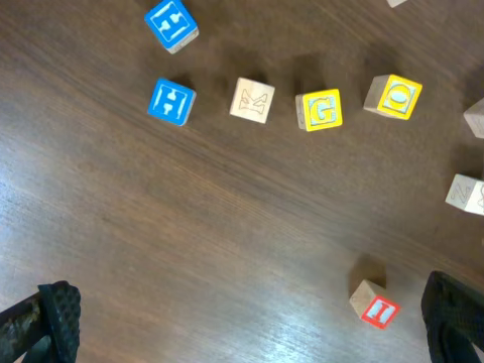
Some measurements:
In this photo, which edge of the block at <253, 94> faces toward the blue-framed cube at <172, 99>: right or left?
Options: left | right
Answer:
left
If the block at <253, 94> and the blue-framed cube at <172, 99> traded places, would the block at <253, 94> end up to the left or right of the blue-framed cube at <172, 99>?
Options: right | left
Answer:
left
